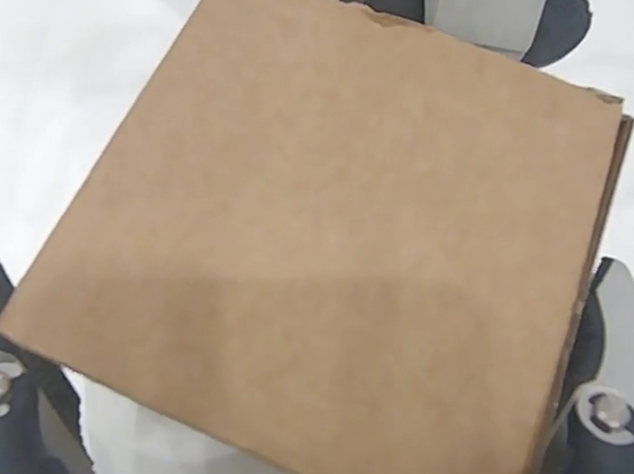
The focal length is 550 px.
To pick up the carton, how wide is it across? about 8.2 cm
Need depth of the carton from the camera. about 8.5 cm
